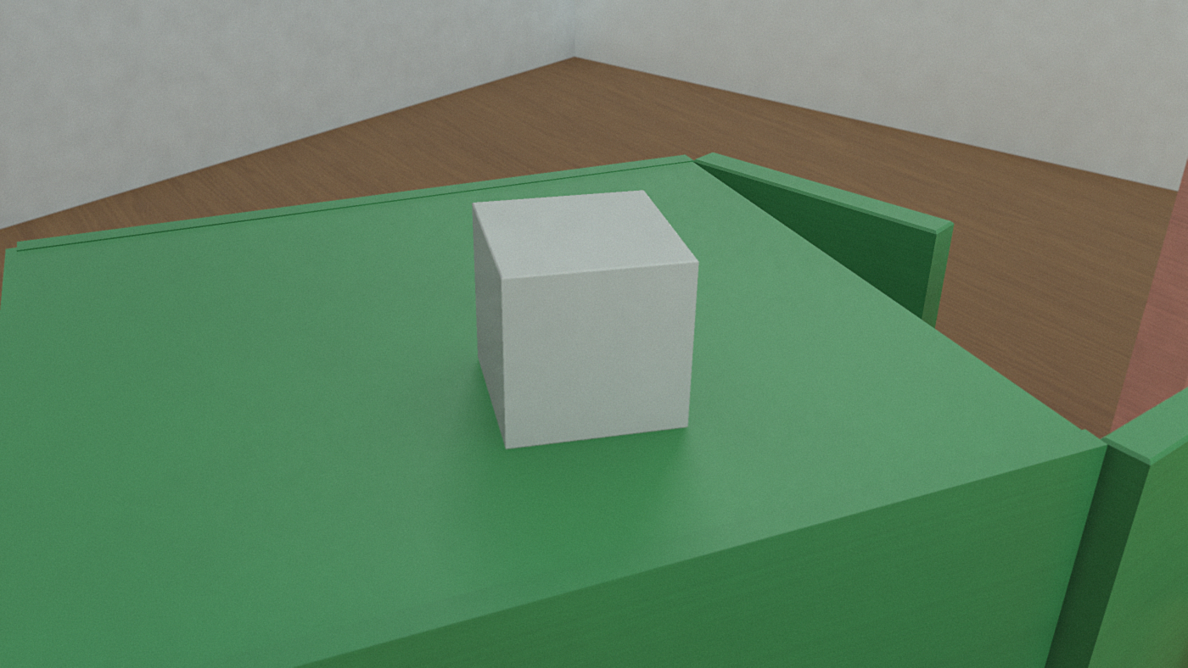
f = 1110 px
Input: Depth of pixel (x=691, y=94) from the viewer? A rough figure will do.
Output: Around 148in.
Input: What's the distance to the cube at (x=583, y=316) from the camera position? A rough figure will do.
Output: Depth: 10in.
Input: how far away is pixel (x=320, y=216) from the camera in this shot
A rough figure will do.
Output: 16in from the camera.
